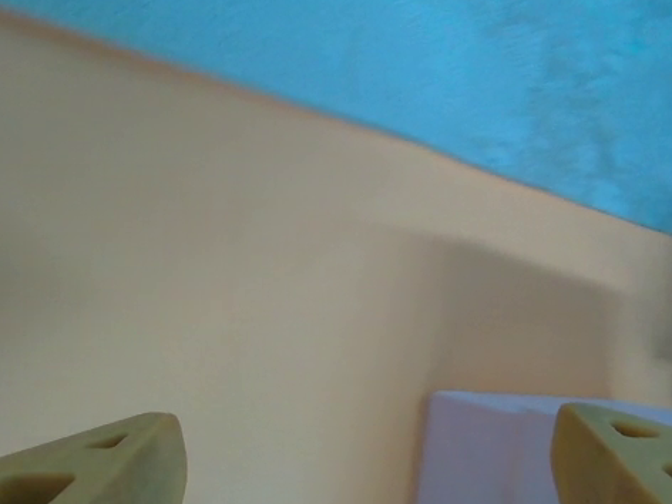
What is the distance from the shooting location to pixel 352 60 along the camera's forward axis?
0.560ft

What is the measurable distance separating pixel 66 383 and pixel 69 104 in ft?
0.197

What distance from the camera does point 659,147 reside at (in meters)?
0.322

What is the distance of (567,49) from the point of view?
0.833ft

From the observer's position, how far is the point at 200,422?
5.53 inches

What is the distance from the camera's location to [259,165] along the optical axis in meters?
0.150

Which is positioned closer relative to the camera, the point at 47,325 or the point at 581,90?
the point at 47,325

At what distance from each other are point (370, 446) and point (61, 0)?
14.7 centimetres

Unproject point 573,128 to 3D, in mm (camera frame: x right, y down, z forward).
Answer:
(113, -59, 257)

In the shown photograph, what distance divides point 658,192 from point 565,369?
143mm

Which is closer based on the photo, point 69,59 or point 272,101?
point 69,59

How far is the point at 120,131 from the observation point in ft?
0.419

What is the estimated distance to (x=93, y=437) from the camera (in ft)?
0.276

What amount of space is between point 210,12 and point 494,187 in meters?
0.127

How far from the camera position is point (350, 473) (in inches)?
6.74

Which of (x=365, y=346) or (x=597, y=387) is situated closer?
(x=365, y=346)

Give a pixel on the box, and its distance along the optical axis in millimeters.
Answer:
[493,489], 159 millimeters

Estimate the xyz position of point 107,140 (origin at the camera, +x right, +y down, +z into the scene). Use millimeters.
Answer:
(-51, -25, 126)
